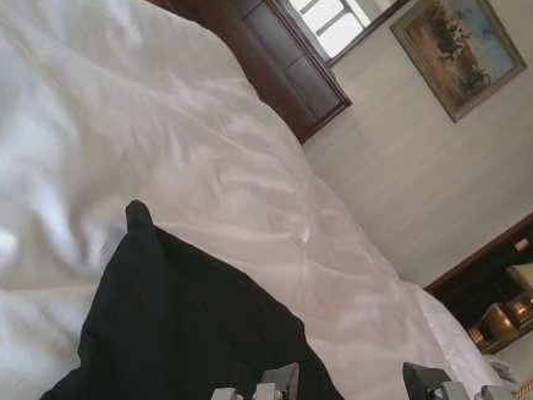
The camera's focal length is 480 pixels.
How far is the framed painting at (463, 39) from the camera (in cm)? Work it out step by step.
True size ≈ 61.9 cm
Endpoints: (418, 70), (497, 16)
Size in pixels = √((497 - 418)² + (70 - 16)²) = 96 px
Distance from the camera = focal length × true size / size in pixels = 480 × 61.9 / 96 = 309.5 cm
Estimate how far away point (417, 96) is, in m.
3.420
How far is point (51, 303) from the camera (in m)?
0.243
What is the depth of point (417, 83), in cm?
338.7
